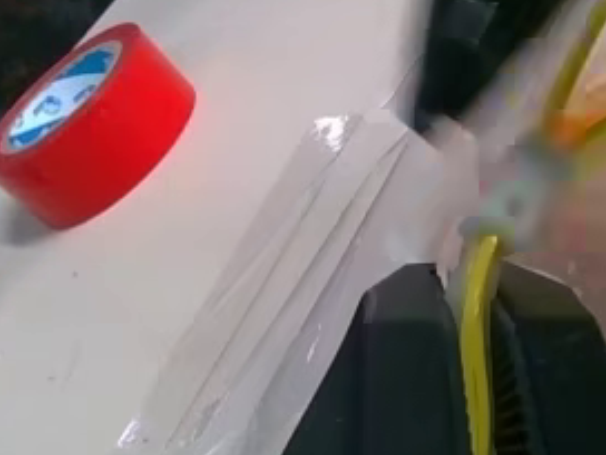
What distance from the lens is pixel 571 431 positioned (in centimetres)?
6.6

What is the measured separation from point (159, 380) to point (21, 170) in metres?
0.18

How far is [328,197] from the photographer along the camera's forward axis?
1.004 ft

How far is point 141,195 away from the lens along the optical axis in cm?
43.1

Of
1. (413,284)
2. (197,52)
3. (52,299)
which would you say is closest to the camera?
(413,284)

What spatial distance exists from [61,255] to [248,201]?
5.39 inches

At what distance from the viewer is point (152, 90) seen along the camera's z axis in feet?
1.46

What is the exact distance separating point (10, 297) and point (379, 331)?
1.296 feet

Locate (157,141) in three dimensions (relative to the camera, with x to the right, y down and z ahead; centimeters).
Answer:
(-7.1, -4.2, 44.3)

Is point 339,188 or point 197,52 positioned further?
point 197,52

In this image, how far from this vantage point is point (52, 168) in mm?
435

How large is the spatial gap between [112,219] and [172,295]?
110mm

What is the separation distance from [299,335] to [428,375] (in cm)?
19.4

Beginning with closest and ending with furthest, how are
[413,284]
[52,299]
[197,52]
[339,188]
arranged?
[413,284] < [339,188] < [52,299] < [197,52]

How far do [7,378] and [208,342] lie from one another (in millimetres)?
132

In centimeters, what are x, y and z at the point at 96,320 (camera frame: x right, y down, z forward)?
(-8.3, 3.8, 36.7)

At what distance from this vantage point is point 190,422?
0.886 ft

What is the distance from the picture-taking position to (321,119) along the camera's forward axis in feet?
1.16

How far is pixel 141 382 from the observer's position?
30.6 centimetres

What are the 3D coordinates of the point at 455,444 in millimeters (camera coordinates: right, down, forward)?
(11, 16, 66)

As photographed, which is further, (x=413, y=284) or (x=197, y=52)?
(x=197, y=52)

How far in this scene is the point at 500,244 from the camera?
8.7 centimetres

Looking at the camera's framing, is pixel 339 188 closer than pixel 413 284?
No
